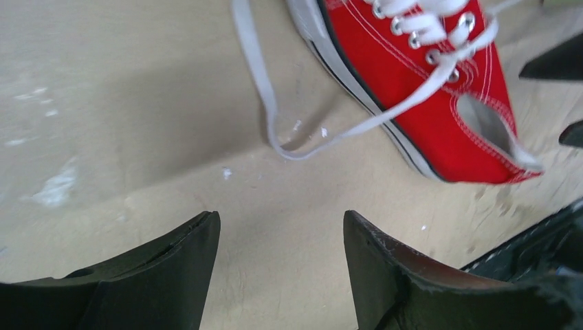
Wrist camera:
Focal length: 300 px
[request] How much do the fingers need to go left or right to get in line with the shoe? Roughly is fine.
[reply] 0.07 meters to the right
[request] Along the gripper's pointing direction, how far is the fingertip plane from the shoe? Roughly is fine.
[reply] 0.08 meters
